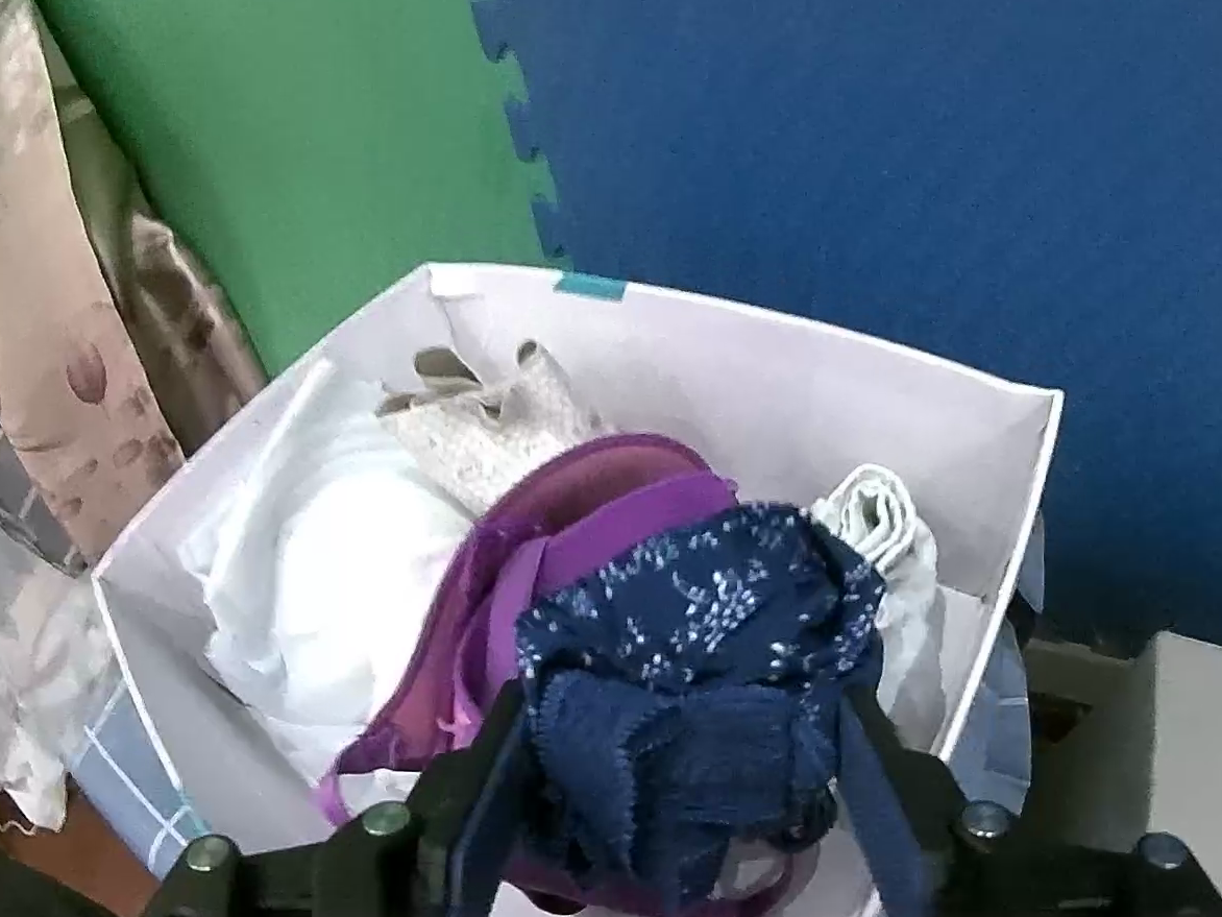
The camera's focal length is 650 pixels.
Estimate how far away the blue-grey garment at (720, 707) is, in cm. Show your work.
Actual size ≈ 5.4 cm
Endpoints: (528, 719), (838, 701)
Size in pixels = √((838 − 528)² + (719 − 701)²) = 311 px
Depth = focal length × actual size ÷ size in pixels = 650 × 5.4 ÷ 311 = 11.3 cm
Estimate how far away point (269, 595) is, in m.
0.23
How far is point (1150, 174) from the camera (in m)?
0.21
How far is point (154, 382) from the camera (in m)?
0.57
